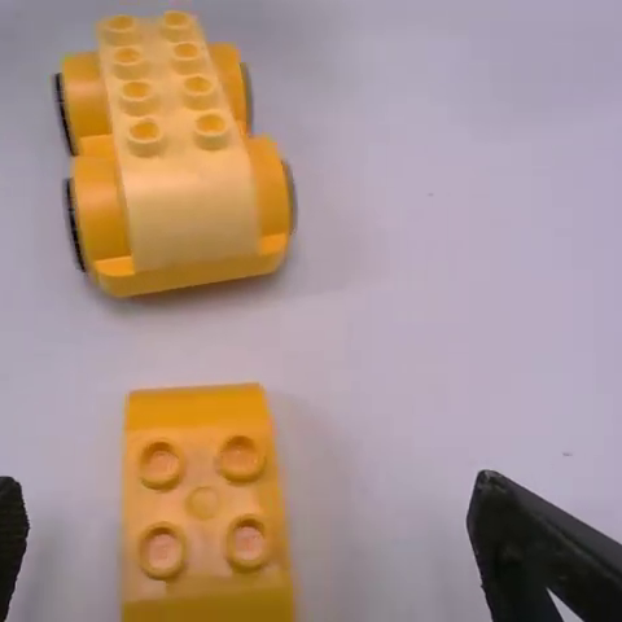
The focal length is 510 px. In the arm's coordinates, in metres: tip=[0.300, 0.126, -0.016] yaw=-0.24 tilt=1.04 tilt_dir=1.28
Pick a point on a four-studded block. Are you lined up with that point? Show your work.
Four-studded block: at (205, 507)
Going straight down, the gripper lands at: (245, 506)
Offset right in the image ~ -0.007 m
Offset up in the image ~ 0.000 m
Image right, in the arm's axes = (cos(yaw), sin(yaw)) = (cos(-0.24), sin(-0.24)) = (0.971, -0.238)
Image up, in the arm's axes = (-sin(yaw), cos(yaw)) = (0.238, 0.971)
Move = offset right * image right + offset up * image up = -0.007 * (0.971, -0.238) + 0.000 * (0.238, 0.971) = (-0.007, 0.002) m
Goal = tip + move = (0.300, 0.126) + (-0.007, 0.002) = (0.293, 0.128) m
Length of the move = sqrt((-0.007)**2 + 0.002**2) = 0.007 m
Lined up (within 0.02 m)? 0.007 < 0.02, so yes
